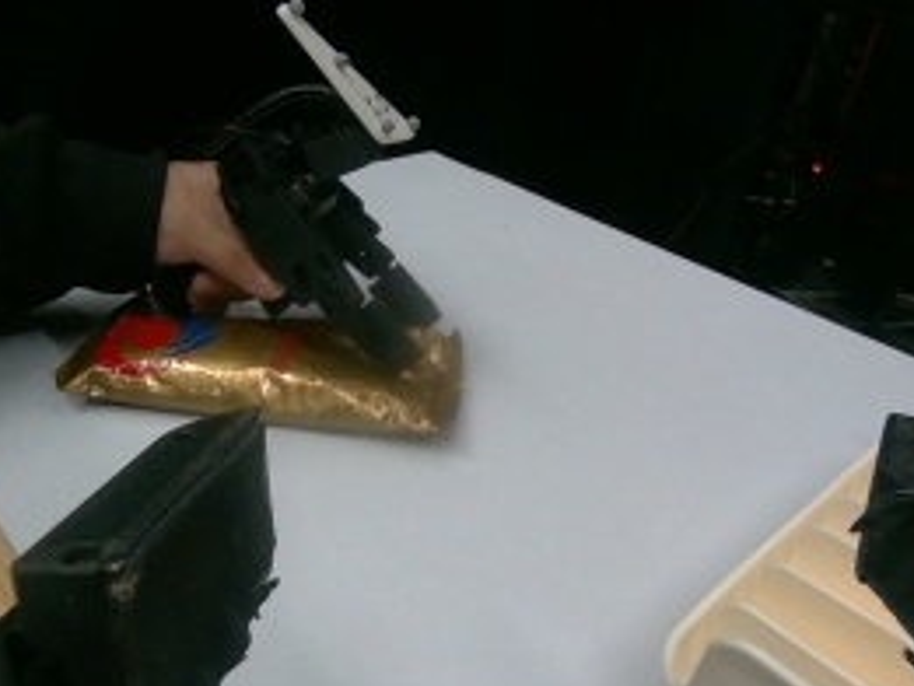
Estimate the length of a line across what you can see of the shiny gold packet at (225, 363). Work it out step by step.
Real size ≈ 19.7 cm
Endpoints: (77, 348), (460, 389)
Apparent size = sqrt((460 - 77)^2 + (389 - 348)^2) = 385 px
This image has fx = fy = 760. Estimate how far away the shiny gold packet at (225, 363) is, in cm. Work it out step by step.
Distance = focal length * real size / apparent size = 760 * 19.7 / 385 = 38.9 cm
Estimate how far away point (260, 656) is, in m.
0.273
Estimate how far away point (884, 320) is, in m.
1.941
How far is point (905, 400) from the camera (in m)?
0.461
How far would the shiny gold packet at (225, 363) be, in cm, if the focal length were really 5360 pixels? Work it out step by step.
Distance = focal length * real size / apparent size = 5360 * 19.7 / 385 = 274.3 cm
